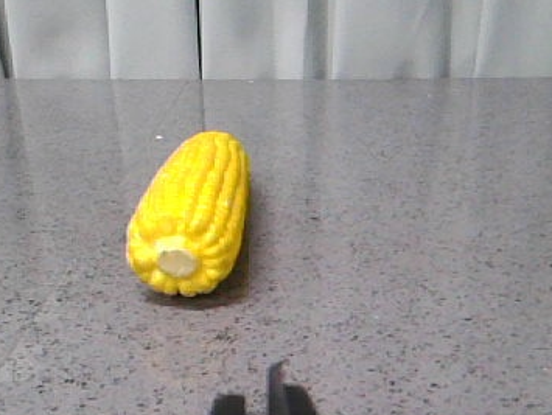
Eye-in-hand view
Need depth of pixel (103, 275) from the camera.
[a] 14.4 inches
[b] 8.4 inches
[a] 14.4 inches

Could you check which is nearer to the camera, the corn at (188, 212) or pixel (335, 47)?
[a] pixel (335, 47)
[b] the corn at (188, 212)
[b] the corn at (188, 212)

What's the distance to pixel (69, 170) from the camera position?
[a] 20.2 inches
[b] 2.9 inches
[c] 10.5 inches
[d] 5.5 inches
[a] 20.2 inches

